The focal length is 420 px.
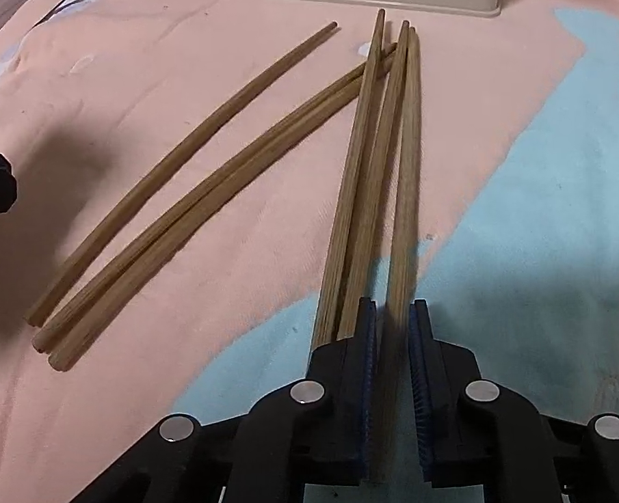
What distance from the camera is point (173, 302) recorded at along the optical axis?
14.9cm

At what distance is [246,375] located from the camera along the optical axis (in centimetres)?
13.0

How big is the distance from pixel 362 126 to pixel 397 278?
0.078m

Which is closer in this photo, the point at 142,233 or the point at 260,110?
the point at 142,233

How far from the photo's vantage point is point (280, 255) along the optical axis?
15.3 centimetres

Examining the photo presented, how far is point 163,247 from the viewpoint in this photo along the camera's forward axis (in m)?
0.159

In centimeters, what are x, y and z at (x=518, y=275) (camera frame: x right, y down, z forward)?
(7.1, 0.9, 13.3)

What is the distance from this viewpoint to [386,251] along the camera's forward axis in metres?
0.148

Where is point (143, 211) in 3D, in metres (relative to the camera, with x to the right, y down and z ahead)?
(-0.073, -0.016, 0.175)

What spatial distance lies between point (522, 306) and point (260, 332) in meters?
0.087

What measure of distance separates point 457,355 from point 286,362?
0.056 meters

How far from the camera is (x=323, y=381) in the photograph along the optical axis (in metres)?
0.089

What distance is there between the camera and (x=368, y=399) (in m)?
0.084

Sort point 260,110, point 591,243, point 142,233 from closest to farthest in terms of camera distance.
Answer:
point 591,243
point 142,233
point 260,110

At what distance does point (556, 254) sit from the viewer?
0.438ft

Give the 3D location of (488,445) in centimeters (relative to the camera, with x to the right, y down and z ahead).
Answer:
(3.2, 3.8, 6.9)

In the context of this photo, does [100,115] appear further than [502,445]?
Yes

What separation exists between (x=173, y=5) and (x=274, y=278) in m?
0.290

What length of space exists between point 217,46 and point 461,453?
0.264m

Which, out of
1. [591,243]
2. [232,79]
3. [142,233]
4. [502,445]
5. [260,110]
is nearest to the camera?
[502,445]

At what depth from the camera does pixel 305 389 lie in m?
0.084

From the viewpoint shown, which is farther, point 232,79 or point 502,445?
point 232,79
